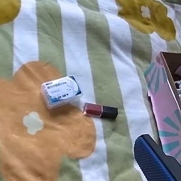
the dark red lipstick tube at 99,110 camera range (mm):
452
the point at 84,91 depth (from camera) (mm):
479
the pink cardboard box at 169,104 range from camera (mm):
450
